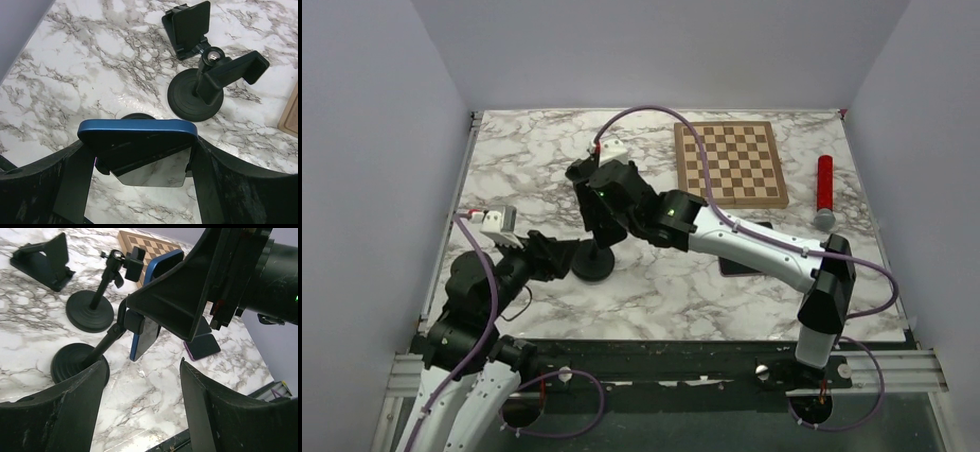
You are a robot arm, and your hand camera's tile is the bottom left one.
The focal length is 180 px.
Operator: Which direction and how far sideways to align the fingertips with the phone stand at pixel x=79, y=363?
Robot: Left by 13.4 cm
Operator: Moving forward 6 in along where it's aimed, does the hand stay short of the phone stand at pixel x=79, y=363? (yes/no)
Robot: No
